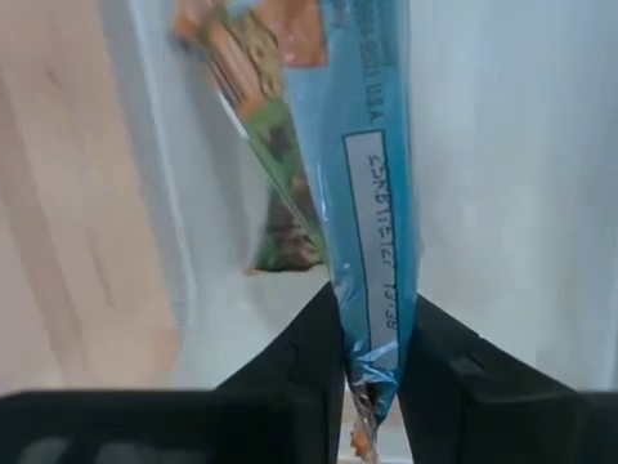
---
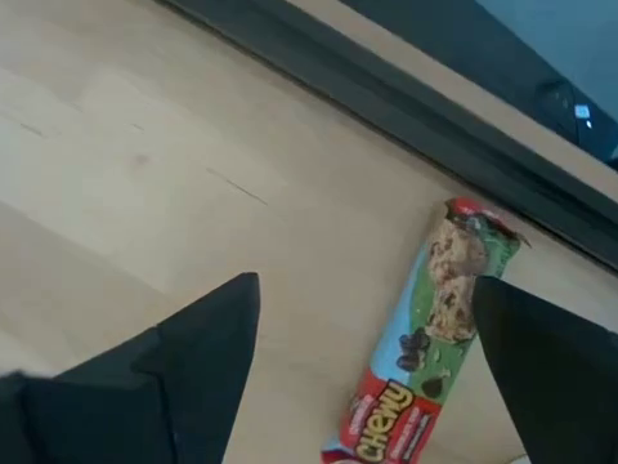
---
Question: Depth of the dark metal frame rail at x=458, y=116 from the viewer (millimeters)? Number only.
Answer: 159

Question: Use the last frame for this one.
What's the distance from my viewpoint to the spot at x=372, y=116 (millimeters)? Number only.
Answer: 162

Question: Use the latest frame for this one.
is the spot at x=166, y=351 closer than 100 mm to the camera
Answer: Yes

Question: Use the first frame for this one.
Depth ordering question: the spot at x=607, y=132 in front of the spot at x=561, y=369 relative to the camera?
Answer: Yes

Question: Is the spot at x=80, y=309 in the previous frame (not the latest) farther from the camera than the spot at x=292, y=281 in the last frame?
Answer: Yes

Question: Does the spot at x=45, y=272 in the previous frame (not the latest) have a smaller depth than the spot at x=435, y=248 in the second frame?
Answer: No

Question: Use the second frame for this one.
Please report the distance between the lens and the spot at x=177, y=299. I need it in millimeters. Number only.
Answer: 178

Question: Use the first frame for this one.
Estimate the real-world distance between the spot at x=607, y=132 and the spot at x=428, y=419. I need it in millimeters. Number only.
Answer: 153

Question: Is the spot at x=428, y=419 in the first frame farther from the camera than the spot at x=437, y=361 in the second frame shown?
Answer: No

